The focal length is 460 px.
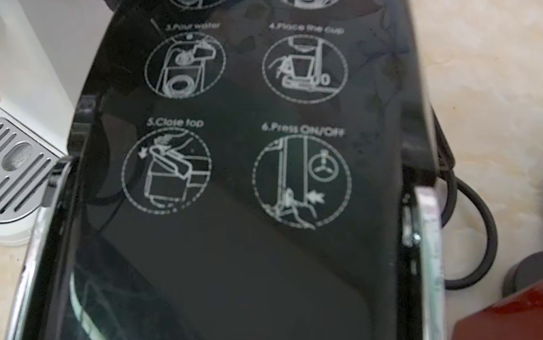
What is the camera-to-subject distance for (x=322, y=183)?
0.363 feet

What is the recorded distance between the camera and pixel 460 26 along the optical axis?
45.9 cm

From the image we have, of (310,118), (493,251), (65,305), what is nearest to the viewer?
(65,305)

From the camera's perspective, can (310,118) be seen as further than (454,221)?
No

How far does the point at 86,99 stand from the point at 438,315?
100mm

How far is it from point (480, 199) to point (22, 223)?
351 mm

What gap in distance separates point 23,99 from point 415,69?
324 millimetres

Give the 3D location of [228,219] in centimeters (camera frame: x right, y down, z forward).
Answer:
(-1.1, 1.0, 10.6)

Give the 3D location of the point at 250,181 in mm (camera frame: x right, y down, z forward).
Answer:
(-6, 2, 110)

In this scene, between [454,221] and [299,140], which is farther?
[454,221]

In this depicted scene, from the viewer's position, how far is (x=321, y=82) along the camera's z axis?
124mm

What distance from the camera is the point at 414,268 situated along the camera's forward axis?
0.108 m

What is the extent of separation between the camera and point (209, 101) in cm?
12.0

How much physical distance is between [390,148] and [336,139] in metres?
0.013

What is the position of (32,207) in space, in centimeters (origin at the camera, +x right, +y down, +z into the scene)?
(-19.3, 2.8, 34.4)

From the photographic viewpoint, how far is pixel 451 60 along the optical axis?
1.442 feet

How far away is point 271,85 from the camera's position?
4.84 inches

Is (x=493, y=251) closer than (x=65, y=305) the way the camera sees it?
No

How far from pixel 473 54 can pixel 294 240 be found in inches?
15.67

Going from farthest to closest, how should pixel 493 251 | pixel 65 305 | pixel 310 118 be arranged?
pixel 493 251 → pixel 310 118 → pixel 65 305

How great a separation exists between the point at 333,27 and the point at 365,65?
15 mm

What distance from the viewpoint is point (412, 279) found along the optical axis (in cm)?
10.7

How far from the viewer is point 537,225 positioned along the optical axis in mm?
366
